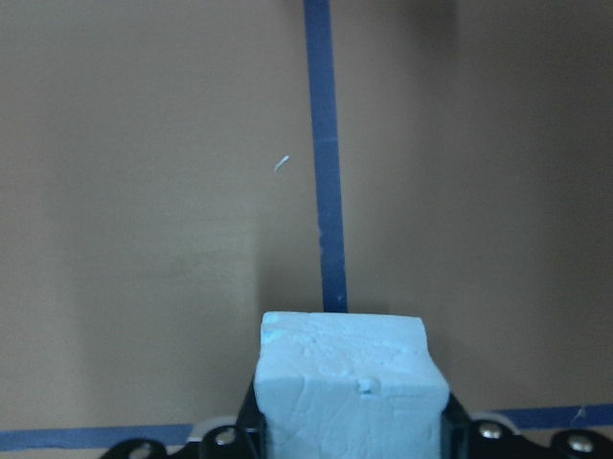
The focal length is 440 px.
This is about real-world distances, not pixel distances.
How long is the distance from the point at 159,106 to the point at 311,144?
0.062 m

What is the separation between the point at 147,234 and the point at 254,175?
5.1cm

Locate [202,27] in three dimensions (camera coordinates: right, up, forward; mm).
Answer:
(-41, 79, 171)

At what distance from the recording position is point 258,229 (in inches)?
7.14

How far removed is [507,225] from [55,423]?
211 millimetres

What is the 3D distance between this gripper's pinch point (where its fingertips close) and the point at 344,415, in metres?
0.025

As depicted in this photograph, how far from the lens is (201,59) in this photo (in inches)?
6.81

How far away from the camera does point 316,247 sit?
18.2 cm

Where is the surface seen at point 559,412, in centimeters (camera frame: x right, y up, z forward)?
(10.6, -7.7, 18.8)

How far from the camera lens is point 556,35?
16.8 centimetres

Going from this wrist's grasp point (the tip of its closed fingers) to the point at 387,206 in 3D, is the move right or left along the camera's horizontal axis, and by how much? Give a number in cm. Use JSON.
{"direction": "right", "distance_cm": 1.9}

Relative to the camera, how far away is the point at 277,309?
18.6 cm

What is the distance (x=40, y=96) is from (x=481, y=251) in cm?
18.7

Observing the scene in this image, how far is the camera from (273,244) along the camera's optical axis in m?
0.182

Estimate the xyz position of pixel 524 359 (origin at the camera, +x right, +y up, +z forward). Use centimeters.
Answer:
(9.0, -5.3, 18.5)

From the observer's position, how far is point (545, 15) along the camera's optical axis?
0.548ft

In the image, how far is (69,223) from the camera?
18.3cm

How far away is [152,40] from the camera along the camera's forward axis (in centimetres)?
17.2

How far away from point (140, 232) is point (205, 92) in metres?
0.063

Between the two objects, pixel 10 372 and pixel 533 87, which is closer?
pixel 533 87

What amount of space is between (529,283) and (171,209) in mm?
149

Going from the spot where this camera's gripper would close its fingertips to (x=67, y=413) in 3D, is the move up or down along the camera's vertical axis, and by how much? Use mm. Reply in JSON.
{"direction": "down", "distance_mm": 23}

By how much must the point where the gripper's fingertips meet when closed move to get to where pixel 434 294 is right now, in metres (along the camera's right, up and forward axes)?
(0.039, 0.032, 0.022)

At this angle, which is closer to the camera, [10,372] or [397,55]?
[397,55]
